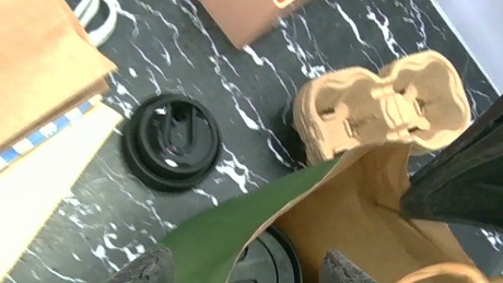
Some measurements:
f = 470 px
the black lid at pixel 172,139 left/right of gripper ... left
